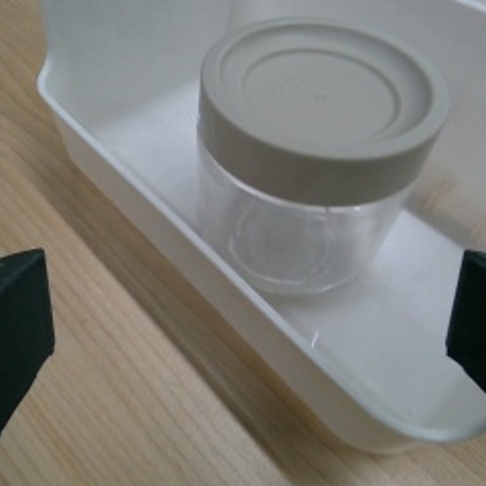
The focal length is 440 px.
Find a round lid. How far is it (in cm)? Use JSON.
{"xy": [325, 102], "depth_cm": 14.5}
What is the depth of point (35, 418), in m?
0.162
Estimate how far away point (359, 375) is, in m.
0.174
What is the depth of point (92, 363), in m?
0.176
